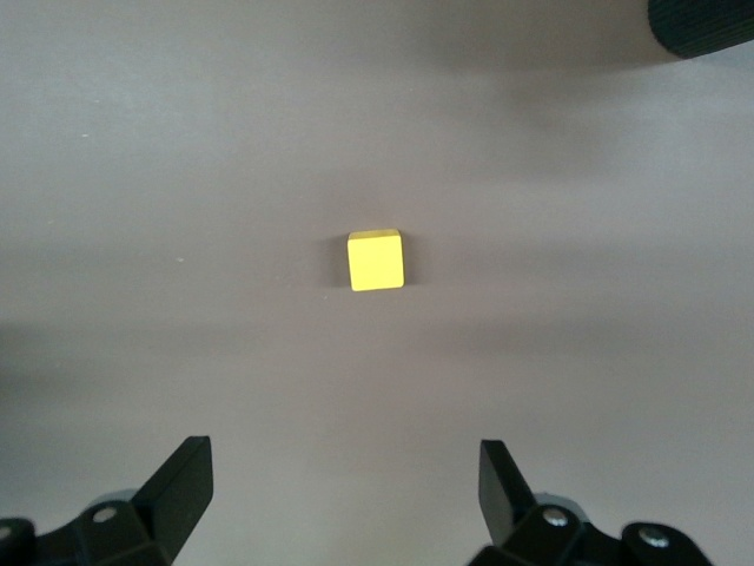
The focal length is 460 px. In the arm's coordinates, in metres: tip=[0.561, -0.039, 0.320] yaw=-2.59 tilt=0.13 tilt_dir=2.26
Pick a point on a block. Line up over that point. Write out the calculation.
Block: pixel (377, 261)
Going straight down, the gripper lands at: (360, 279)
Error right in the image ≈ 0.017 m
Error up in the image ≈ 0.016 m
Image right, in the arm's axes = (cos(yaw), sin(yaw)) = (cos(-2.59), sin(-2.59)) = (-0.852, -0.524)
Image up, in the arm's axes = (-sin(yaw), cos(yaw)) = (0.524, -0.852)
Move = error right * image right + error up * image up = 0.017 * (-0.852, -0.524) + 0.016 * (0.524, -0.852) = (-0.006, -0.023) m
Goal = tip + move = (0.561, -0.039) + (-0.006, -0.023) = (0.555, -0.062) m
Length of the move = sqrt((-0.006)^2 + (-0.023)^2) = 0.024 m
Lined up before moving (within 0.02 m)? 0.024 >= 0.02, so no
